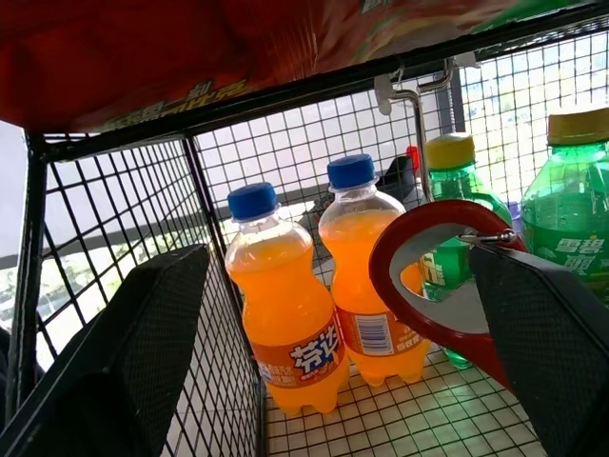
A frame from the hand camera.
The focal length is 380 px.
- Give me the depth of the red bottle opener @ (432, 277). Tell me briefly.
- Approximately 23.7 cm.
- The point at (320, 390) and the point at (542, 411): which one is nearer to the camera? Answer in a sentence.
- The point at (542, 411) is in front.
- In three-dimensional space, how far apart are the point at (542, 411) and the point at (275, 337)? Answer in a sentence.
- It comes to 16.8 cm.
- For the log: distance between the red bottle opener @ (432, 277) and the point at (320, 390)? Tell me briefly.
- Estimated: 10.1 cm.
- Find the distance between the point at (275, 337) and the camera. Tell me briefly.
- Around 22.3 cm.
- The point at (161, 300) and the point at (412, 418): which is further from the camera? Answer in a sentence.
- My answer is the point at (412, 418).
- I'd like the distance from the camera to the point at (299, 370). Tell me briefly.
- 22.8 cm, roughly.
